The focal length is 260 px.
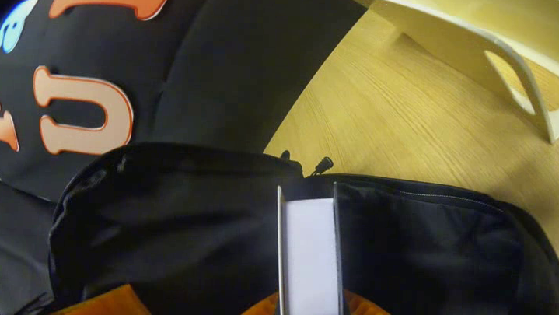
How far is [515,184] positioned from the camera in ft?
0.498

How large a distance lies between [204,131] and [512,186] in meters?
0.645

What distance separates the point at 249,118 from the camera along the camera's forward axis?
25.55 inches

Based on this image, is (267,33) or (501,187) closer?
(501,187)

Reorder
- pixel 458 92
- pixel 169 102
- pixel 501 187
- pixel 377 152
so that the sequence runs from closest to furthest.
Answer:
pixel 501 187, pixel 458 92, pixel 377 152, pixel 169 102

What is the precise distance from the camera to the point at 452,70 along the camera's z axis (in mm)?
245

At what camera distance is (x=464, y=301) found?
5.26 inches

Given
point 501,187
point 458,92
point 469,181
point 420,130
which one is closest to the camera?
point 501,187

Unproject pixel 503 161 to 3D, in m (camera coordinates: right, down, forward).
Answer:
(0.213, -0.006, 0.169)

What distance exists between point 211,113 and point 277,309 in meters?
0.564

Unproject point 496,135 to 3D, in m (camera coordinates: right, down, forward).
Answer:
(0.216, -0.036, 0.182)

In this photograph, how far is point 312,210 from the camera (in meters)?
0.132

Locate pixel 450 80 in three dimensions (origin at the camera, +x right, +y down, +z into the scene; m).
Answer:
(0.208, -0.120, 0.248)

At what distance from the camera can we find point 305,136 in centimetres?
54.1

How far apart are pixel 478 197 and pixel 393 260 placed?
0.351 feet

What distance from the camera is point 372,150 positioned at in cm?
34.9

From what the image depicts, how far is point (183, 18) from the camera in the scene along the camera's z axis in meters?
0.388

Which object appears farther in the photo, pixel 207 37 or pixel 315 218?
pixel 207 37

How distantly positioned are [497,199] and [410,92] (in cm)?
20.4

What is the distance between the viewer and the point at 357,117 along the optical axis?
40.1 cm

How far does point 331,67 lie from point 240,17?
0.772 ft

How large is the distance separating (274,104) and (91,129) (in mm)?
493

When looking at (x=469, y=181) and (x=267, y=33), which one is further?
(x=267, y=33)
